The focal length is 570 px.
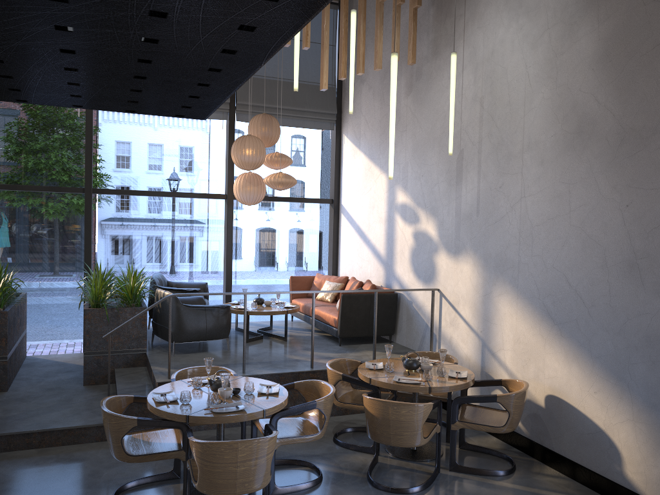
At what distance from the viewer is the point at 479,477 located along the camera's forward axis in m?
4.88

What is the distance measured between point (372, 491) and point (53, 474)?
8.64ft

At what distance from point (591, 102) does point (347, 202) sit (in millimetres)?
5061

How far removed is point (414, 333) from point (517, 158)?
109 inches

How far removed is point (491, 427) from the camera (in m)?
4.88

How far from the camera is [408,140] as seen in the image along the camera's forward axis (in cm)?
756

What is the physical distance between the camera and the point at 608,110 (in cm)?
460

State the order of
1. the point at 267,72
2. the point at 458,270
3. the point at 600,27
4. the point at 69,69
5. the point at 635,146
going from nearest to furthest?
the point at 69,69
the point at 635,146
the point at 600,27
the point at 458,270
the point at 267,72

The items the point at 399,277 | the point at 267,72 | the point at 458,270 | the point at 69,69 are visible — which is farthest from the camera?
the point at 267,72

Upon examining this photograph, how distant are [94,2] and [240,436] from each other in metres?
5.61

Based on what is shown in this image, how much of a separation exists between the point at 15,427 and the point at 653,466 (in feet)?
17.6

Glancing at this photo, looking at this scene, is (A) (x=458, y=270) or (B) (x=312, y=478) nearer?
(B) (x=312, y=478)

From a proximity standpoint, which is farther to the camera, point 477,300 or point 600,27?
point 477,300

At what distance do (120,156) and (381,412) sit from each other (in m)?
22.7

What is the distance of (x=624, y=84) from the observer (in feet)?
14.6

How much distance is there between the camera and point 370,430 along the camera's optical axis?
461 cm

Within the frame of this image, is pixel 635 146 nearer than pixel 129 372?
Yes

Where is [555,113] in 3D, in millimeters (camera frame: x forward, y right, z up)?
(5137, 2025, 1208)

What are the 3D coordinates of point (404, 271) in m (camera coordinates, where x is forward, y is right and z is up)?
(7.64, 0.99, -0.32)

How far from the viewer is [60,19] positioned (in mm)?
578

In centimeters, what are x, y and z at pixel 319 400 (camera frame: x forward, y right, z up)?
(454, -8, -122)

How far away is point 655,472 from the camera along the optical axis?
164 inches

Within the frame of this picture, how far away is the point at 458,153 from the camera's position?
21.4 ft
